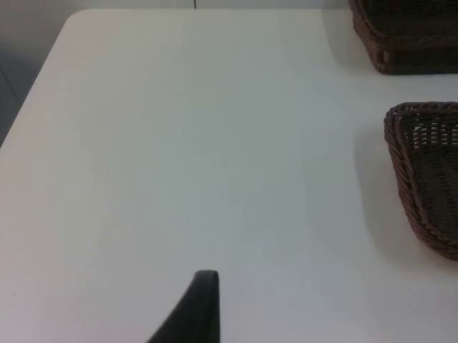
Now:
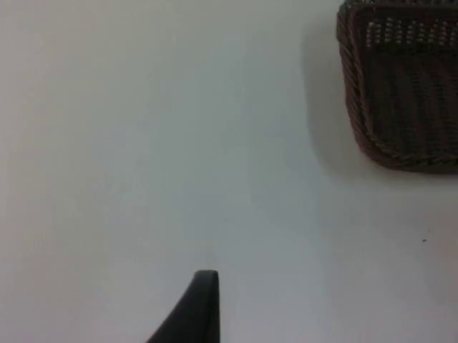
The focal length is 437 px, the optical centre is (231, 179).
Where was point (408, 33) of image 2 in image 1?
[454, 135]
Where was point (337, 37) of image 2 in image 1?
[385, 139]
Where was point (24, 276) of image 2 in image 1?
out of view
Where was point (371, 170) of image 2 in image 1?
[430, 261]
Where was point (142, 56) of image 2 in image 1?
[211, 159]
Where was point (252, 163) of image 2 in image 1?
[311, 252]
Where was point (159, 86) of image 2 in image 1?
[225, 184]
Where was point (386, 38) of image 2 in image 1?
[432, 141]
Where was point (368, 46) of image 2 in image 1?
[416, 147]
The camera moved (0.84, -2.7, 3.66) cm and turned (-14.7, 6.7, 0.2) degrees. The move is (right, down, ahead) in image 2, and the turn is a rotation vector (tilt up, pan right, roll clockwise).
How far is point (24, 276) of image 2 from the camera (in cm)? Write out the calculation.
In image 1: out of view, so can't triangulate
Depth by eye ≈ 35.7 cm
